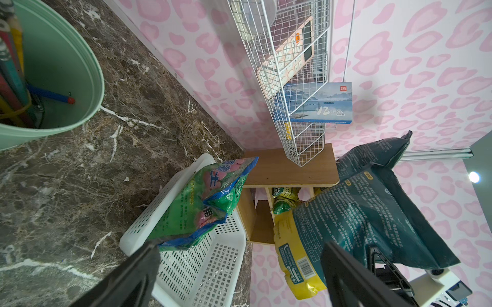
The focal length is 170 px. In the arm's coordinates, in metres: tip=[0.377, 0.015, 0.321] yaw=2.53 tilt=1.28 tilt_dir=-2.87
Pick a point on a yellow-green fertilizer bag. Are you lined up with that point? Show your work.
Yellow-green fertilizer bag: at (200, 208)
Spot straight below the gripper: (25, 235)
Offset right in the image ≈ 0.156 m
Offset up in the image ≈ 0.036 m
Image right, in the arm's axes = (cos(yaw), sin(yaw)) = (cos(2.53), sin(2.53)) = (-0.819, 0.574)
Image up, in the arm's axes = (-sin(yaw), cos(yaw)) = (-0.574, -0.819)
Move = offset right × image right + offset up × image up = 0.156 × (-0.819, 0.574) + 0.036 × (-0.574, -0.819) = (-0.148, 0.060) m
Goal = tip + move = (0.377, 0.015) + (-0.148, 0.060) = (0.229, 0.075) m
Length of the move = √((-0.148)² + 0.060²) = 0.160 m
Lined up (within 0.02 m)? 0.160 ≥ 0.02, so no
